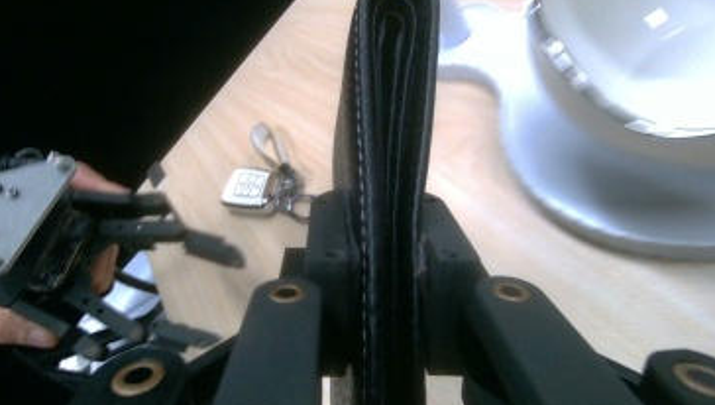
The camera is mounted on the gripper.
The black folded leather wallet at column 389, row 107 nearer to the lens than the spot at column 643, row 67?
=> yes
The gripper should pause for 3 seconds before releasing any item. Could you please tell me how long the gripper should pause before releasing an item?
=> 3 seconds
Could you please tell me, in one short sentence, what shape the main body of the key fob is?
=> It is roughly square with rounded corners.
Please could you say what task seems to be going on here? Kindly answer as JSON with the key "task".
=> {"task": "holding a wallet in the gripper above a table, probably to pick it up or put it down"}
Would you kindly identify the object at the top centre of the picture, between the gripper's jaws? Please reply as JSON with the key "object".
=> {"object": "black folded leather wallet"}
